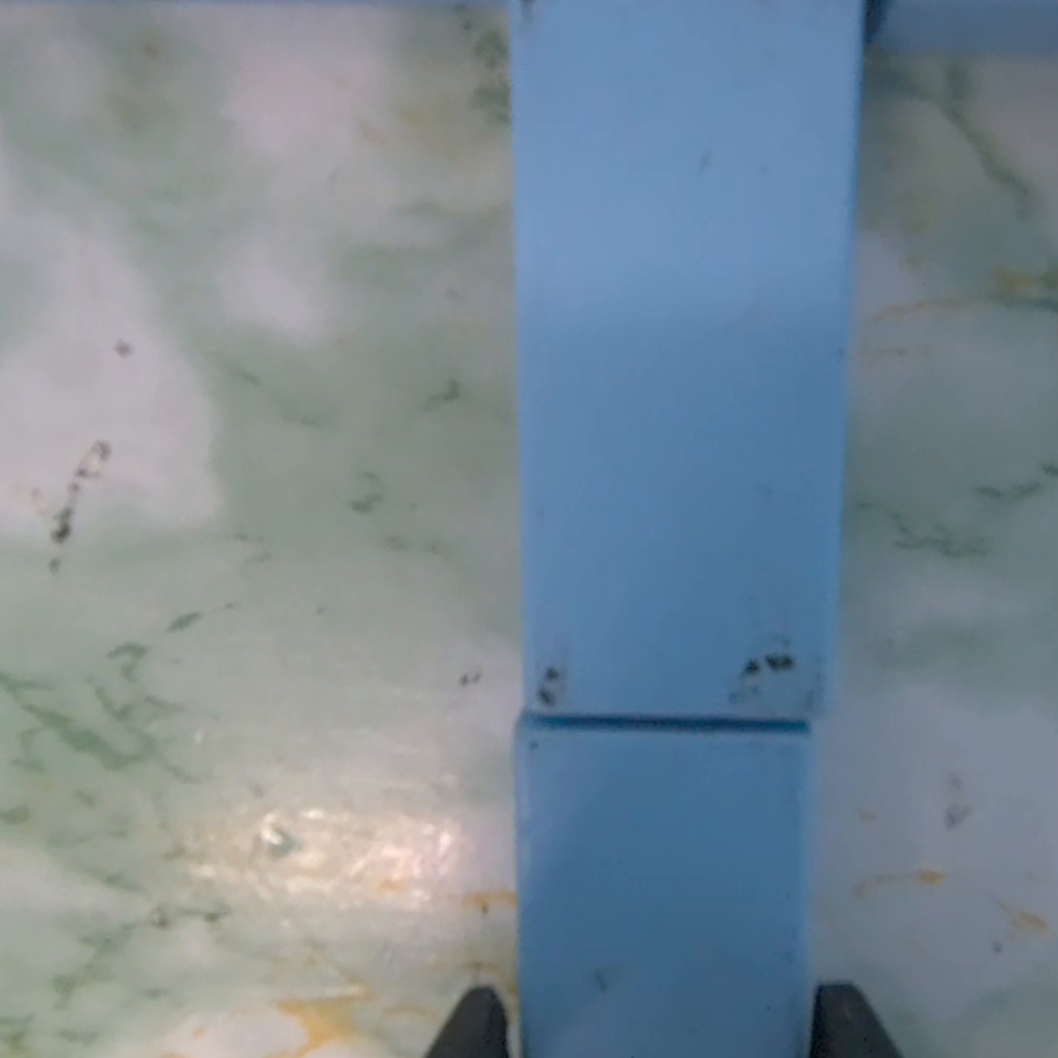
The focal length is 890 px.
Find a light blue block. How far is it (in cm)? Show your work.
Location: (687, 63)
Endpoints: (517, 336), (847, 336)
Size in pixels = 847 − 517 = 330 px
True size ≈ 2.8 cm
Distance from the camera = focal length × true size ÷ size in pixels = 890 × 2.8 ÷ 330 = 7.6 cm
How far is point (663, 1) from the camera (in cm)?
7.3
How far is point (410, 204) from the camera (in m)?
0.09
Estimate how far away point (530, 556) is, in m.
0.08
